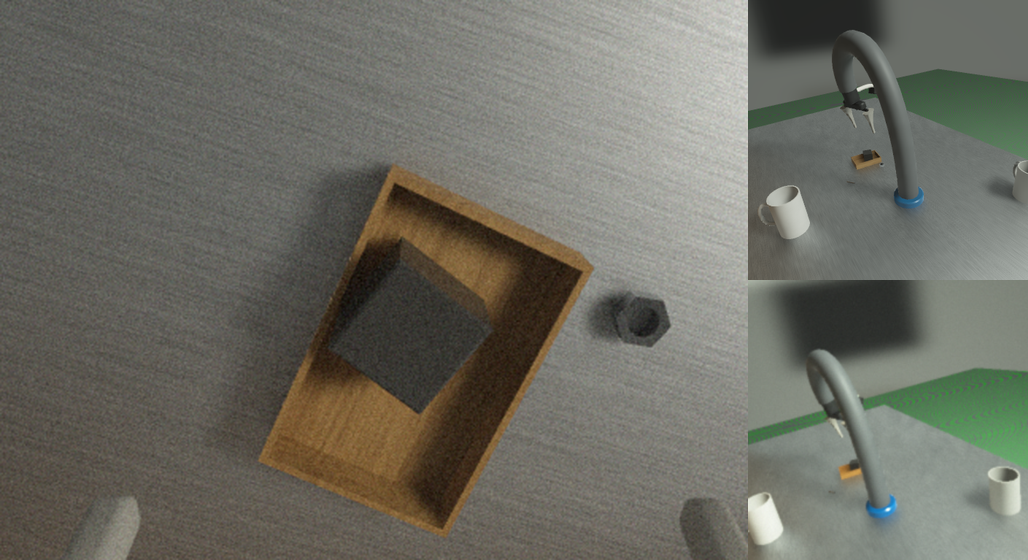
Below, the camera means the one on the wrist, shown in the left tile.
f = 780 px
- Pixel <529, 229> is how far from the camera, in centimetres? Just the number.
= 24.7
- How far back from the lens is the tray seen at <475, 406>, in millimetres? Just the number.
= 262
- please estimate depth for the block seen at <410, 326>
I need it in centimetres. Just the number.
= 22.1
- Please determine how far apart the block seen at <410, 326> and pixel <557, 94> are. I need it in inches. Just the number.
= 3.4
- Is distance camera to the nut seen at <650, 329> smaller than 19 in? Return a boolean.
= True
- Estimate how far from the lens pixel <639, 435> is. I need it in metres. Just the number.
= 0.265
